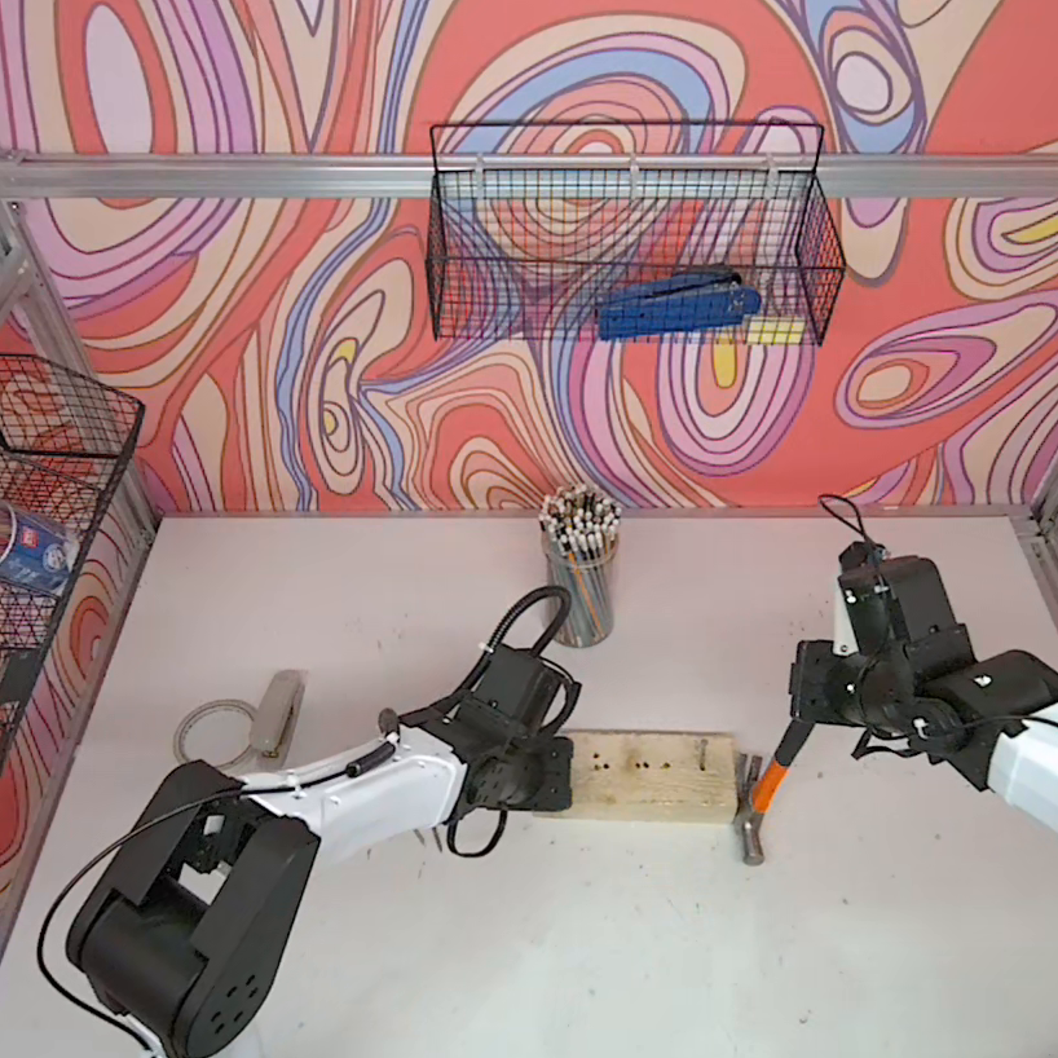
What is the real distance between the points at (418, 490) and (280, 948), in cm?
80.6
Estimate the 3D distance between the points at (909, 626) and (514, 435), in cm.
66.1
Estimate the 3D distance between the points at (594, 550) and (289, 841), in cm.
55.3
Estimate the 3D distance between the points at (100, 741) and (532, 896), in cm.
50.0
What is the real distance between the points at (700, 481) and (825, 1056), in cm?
69.4
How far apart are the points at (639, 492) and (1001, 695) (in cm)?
72.7
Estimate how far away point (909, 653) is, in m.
0.627
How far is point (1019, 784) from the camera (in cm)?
55.5
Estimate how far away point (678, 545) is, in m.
1.265
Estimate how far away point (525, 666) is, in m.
0.746
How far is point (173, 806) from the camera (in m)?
0.499
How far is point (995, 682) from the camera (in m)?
0.586
